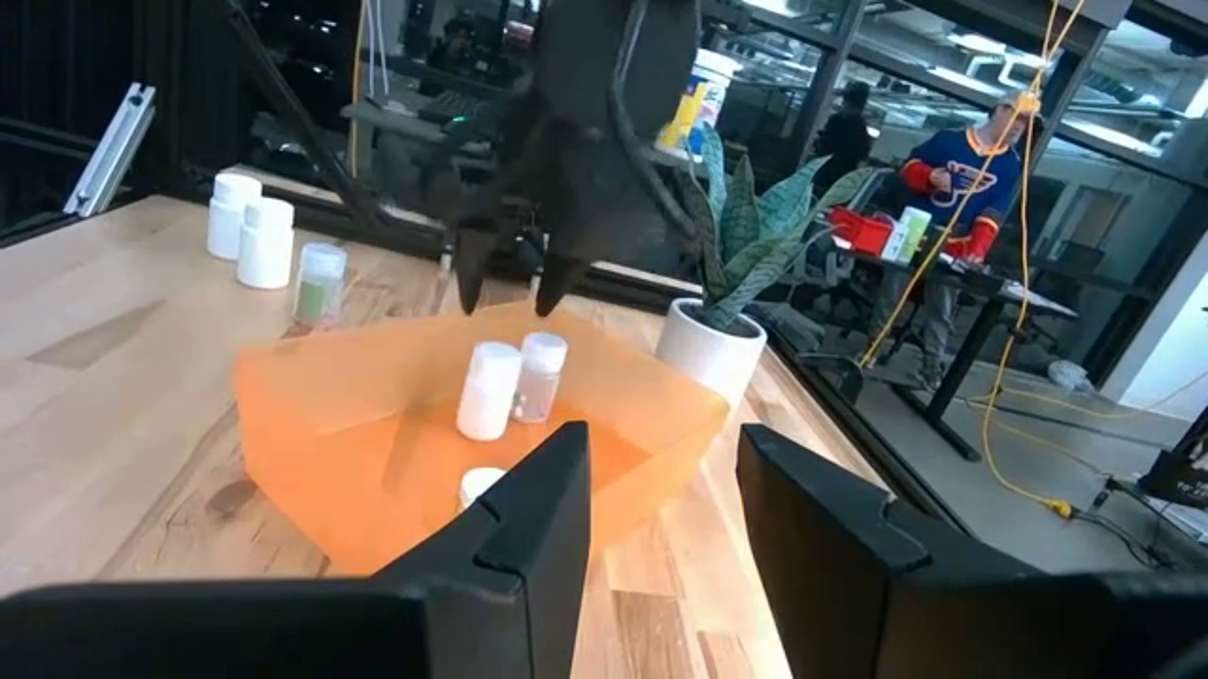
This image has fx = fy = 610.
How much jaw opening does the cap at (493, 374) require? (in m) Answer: Roughly 0.033 m
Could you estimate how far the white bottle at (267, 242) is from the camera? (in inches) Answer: Roughly 20.2 in
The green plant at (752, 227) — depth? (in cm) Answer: Roughly 55.1 cm
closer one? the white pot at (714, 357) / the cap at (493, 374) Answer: The cap
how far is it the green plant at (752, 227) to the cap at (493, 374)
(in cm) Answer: Roughly 28.3 cm
